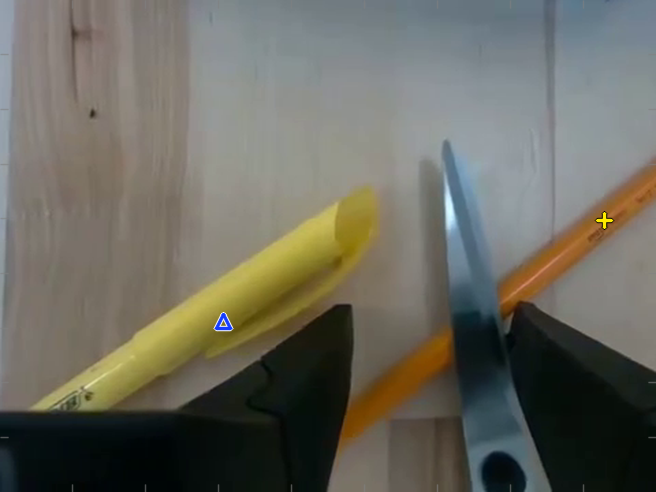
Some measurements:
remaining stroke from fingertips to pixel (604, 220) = 1.6 cm
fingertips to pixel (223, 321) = 4.9 cm
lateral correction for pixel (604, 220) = Right
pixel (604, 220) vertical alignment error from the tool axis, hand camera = 2.2 cm up
